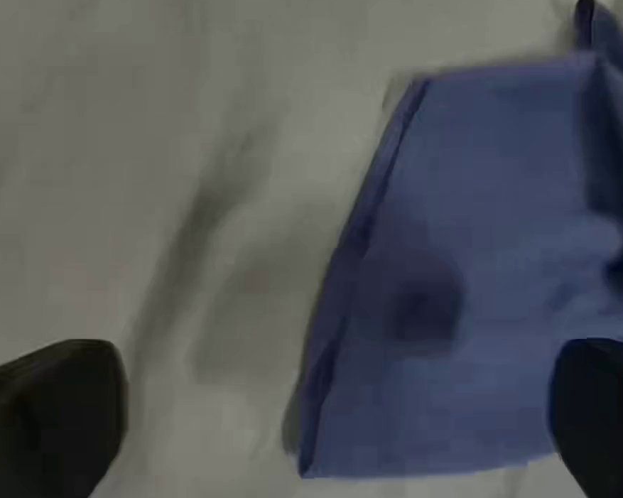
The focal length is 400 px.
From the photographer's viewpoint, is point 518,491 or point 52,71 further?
point 518,491

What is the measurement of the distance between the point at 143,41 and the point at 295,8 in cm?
6.9

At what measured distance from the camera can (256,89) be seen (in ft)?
0.484

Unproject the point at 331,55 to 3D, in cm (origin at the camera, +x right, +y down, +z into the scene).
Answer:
(0.8, -8.0, 15.4)

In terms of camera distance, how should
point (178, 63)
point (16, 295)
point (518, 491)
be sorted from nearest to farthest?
point (16, 295)
point (178, 63)
point (518, 491)

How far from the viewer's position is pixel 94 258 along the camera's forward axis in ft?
0.425

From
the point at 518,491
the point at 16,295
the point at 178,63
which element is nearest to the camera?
the point at 16,295

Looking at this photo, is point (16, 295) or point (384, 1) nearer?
point (16, 295)

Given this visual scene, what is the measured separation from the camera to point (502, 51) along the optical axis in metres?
0.168

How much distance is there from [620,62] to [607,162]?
2.89 inches

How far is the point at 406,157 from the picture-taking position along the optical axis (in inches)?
6.13

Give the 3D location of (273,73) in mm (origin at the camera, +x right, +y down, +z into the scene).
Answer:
(-16, -69, 150)

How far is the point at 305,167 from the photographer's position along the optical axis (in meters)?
0.145

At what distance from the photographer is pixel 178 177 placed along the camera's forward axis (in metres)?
0.138

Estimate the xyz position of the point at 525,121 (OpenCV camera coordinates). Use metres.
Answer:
(0.095, -0.053, 0.155)

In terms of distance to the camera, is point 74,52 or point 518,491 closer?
point 74,52

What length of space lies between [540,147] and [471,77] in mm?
45

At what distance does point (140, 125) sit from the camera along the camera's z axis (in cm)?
13.9

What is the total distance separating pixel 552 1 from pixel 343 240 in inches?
7.85

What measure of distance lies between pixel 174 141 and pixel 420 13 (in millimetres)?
129

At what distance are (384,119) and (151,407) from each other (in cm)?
13.8

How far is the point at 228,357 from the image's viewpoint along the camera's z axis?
0.444 feet

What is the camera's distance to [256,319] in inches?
5.44
